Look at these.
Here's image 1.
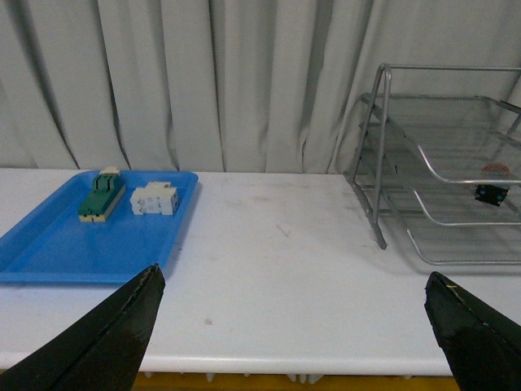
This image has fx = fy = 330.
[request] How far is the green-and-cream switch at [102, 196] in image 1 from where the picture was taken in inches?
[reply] 23.7 in
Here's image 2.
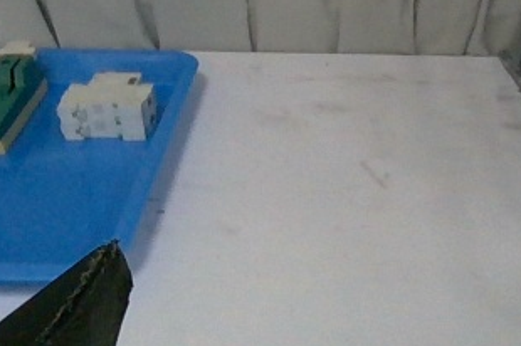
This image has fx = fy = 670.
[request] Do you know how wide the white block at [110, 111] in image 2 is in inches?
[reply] 3.4 in
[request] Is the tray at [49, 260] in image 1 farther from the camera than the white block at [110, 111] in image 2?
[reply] nope
